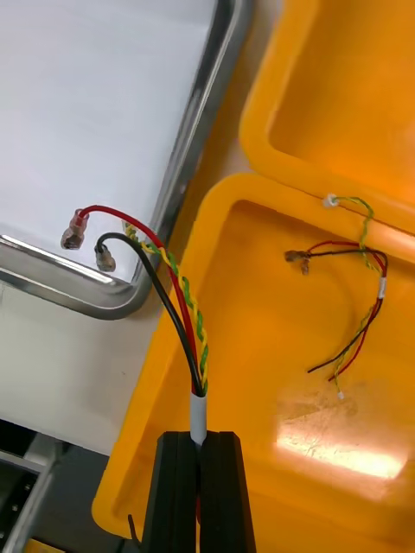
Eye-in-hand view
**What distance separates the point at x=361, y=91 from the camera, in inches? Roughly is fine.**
9 inches

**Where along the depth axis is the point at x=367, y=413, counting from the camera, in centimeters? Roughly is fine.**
31 centimeters

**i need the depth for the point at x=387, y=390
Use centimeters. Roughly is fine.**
30 centimeters

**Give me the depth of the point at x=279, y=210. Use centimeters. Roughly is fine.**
20 centimeters

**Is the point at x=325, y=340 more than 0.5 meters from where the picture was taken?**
no

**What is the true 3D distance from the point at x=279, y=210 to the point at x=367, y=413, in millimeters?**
222 millimeters

